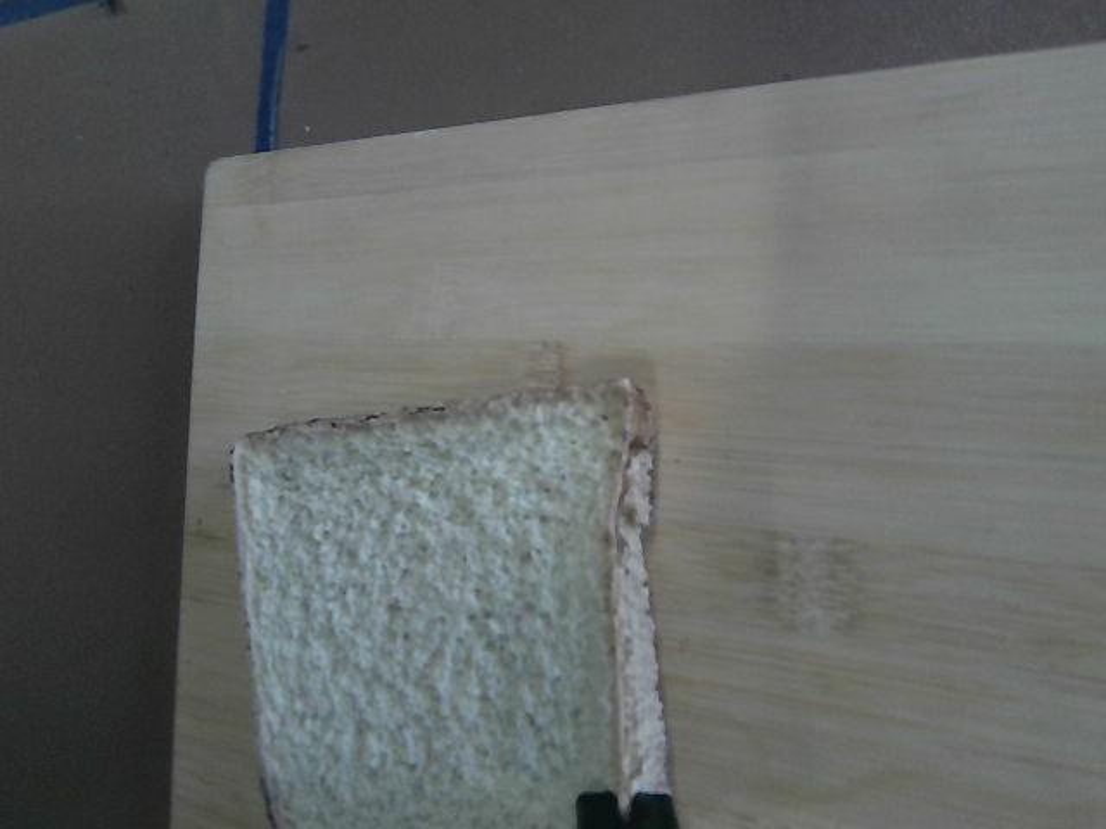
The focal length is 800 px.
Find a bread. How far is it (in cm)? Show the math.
Pixel: (446, 594)
Endpoints: (251, 638), (647, 598)
Size in the image = √((647 − 251)² + (638 − 598)²) = 398 px
Actual size ≈ 8.7 cm
Distance from the camera = focal length × actual size / size in the image = 800 × 8.7 / 398 = 17.5 cm
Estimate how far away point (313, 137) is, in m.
0.241
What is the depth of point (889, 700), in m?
0.155
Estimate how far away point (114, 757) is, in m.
0.265
